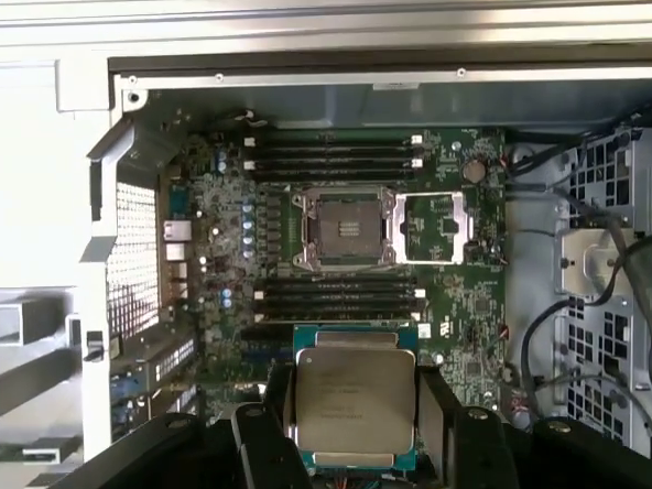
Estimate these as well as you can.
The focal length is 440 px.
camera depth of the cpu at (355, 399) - 0.16 meters
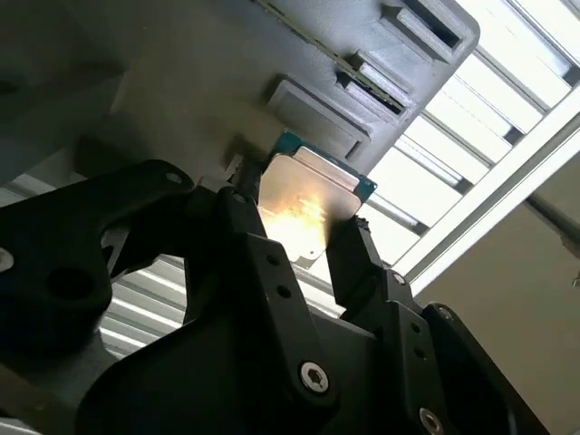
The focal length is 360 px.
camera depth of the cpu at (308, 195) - 0.14 meters
